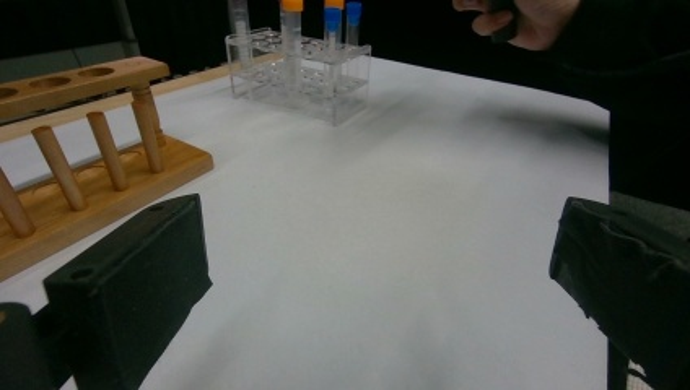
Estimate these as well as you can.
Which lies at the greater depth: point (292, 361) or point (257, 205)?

point (257, 205)

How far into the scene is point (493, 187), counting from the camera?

roughly 0.309m

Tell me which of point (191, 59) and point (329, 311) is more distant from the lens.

point (191, 59)

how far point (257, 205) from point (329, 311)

roughly 0.112m

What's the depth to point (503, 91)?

roughly 0.523m

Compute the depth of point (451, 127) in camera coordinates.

roughly 0.411m

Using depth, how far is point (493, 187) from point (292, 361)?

roughly 0.226m

